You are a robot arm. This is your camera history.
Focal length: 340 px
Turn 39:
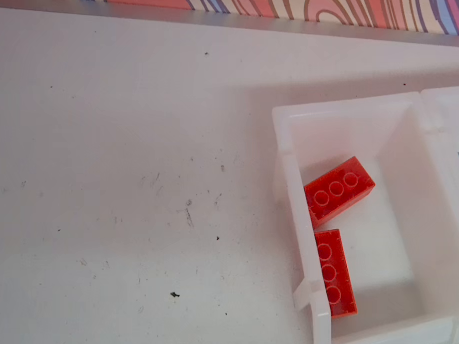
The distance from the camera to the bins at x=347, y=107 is twenty-five centimetres.
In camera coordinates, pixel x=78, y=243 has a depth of thirty centimetres.
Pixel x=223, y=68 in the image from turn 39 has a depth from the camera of thirty-seven centimetres.
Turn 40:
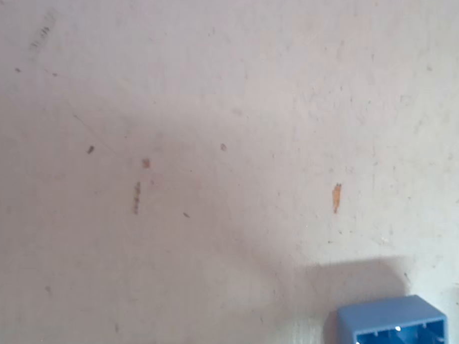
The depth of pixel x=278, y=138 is twelve centimetres.
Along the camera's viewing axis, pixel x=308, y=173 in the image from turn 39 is thirty centimetres out.
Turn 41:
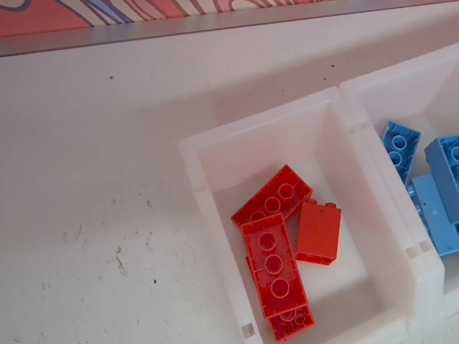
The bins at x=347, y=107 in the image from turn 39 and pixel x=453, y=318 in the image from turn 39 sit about seventeen centimetres from each other.
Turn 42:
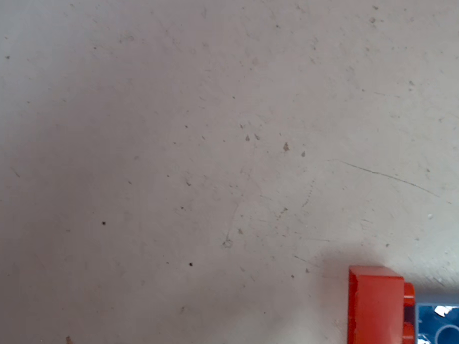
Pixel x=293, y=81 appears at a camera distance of eighteen centimetres.
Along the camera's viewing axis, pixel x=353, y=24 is seventeen centimetres out.
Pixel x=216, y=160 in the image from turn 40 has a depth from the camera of twelve centimetres.
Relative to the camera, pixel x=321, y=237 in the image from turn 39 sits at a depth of twenty-six centimetres.
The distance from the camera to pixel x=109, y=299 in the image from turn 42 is eighteen centimetres.
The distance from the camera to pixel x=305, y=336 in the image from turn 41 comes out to twenty-five centimetres.
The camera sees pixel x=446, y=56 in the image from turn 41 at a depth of twenty-five centimetres.
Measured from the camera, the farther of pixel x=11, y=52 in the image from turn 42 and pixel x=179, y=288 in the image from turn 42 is pixel x=11, y=52 in the image from turn 42.
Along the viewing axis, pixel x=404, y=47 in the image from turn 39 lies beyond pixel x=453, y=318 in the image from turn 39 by seventeen centimetres.
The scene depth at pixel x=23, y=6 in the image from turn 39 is forty-four centimetres.
